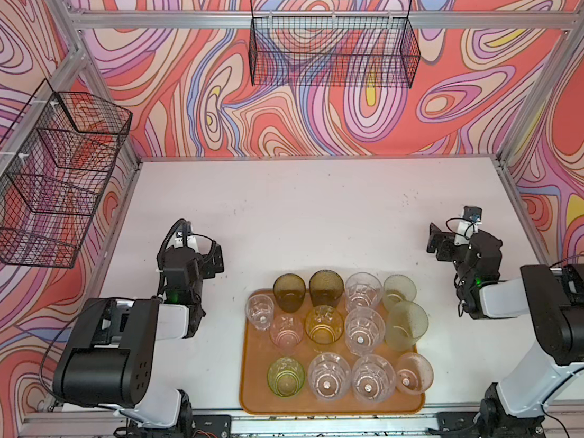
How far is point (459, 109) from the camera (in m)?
1.140
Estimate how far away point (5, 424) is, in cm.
71.9
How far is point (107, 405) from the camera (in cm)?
48.8
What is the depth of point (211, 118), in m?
1.158
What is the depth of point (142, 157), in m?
1.265
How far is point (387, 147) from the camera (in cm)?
124.2
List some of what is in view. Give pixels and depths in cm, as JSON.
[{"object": "yellow glass", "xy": [324, 325], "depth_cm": 87.9}, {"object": "tall pale green glass", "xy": [406, 323], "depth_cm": 87.6}]
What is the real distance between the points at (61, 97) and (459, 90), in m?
0.998
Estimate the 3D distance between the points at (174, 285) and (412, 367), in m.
0.516
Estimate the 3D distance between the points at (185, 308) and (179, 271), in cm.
6.9
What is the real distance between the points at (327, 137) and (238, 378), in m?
0.731
